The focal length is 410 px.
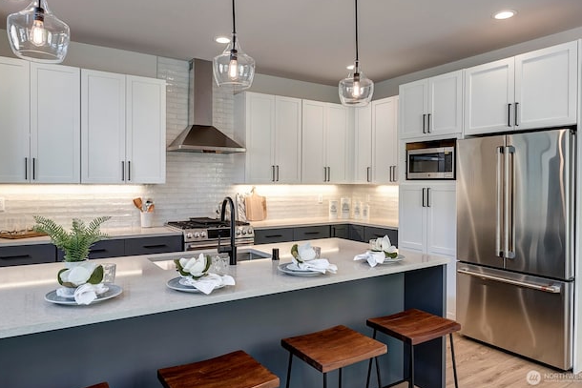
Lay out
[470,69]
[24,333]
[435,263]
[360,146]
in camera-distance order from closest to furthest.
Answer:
[24,333], [435,263], [470,69], [360,146]

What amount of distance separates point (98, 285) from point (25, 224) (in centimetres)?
279

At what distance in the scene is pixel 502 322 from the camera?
3369 mm

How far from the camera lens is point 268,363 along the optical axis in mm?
2212

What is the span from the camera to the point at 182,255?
9.16 ft

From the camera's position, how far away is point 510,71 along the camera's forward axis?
331 centimetres

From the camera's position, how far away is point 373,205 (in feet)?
18.4

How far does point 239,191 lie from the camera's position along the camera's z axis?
5052 mm

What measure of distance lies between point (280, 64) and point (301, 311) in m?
3.23

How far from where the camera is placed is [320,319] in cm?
241

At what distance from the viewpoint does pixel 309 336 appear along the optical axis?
2097 mm

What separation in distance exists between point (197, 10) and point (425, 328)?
9.15ft

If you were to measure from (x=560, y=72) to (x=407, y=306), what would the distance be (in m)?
2.03

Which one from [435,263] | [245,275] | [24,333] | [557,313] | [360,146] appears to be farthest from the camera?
[360,146]

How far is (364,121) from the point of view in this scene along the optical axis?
17.3 feet

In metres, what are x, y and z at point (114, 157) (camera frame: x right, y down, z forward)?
(-1.66, -0.34, 3.89)

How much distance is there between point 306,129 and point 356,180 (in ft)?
3.11

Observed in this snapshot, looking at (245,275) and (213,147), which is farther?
(213,147)

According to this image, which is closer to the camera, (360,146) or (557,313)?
(557,313)

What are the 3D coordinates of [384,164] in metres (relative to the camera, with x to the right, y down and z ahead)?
(1.12, -0.36, 4.96)

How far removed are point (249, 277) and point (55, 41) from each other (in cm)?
135

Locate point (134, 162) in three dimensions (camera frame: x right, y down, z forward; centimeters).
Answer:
(-152, -30, 400)

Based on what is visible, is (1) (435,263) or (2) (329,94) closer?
(1) (435,263)
